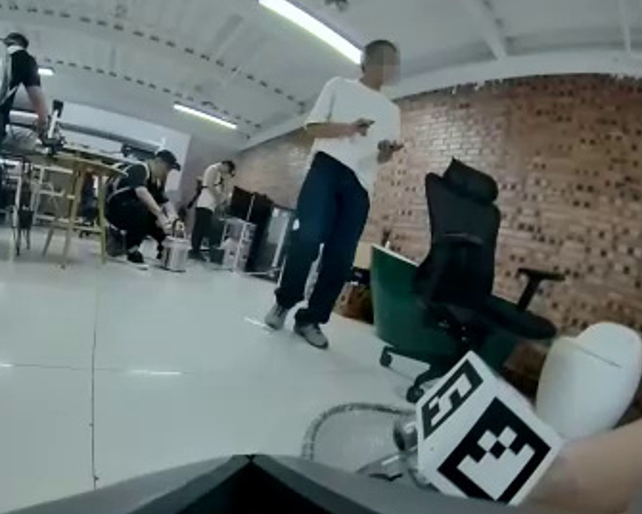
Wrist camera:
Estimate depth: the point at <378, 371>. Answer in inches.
50.9in from the camera.

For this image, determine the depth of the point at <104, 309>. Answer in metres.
The camera is 0.954m from the point at <104, 309>.

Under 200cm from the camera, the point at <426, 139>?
no

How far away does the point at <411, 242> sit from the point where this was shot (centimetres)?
276.5cm or so.

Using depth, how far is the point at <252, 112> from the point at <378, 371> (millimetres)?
5181mm

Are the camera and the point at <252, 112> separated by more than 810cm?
no

